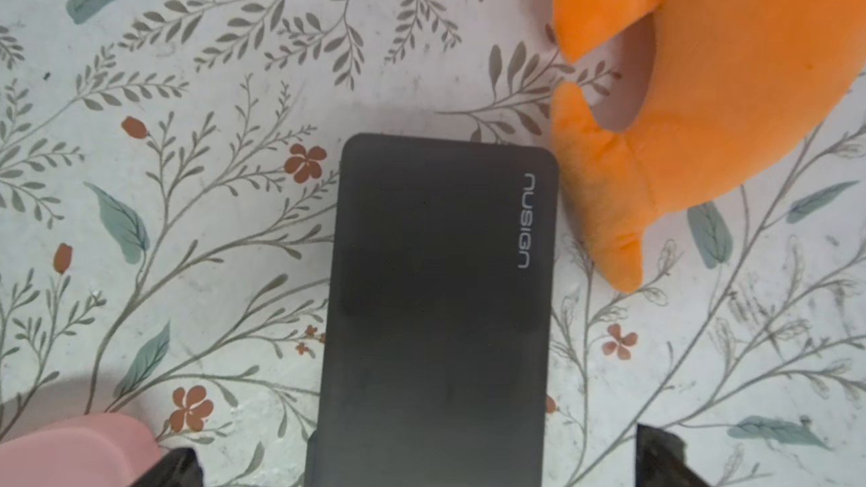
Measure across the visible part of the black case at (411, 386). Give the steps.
Actual span ≈ 6.8 cm
Edges: (321, 381), (545, 394)
Span in the image = √((545 - 321)² + (394 - 381)²) = 224 px
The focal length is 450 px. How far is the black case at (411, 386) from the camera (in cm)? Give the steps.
Distance = focal length × actual span / span in the image = 450 × 6.8 / 224 = 13.7 cm
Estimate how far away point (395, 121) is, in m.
0.167
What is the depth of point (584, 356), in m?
0.161
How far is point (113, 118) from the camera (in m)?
0.167
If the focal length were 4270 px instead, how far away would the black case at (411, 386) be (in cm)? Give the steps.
Distance = focal length × actual span / span in the image = 4270 × 6.8 / 224 = 129.6 cm
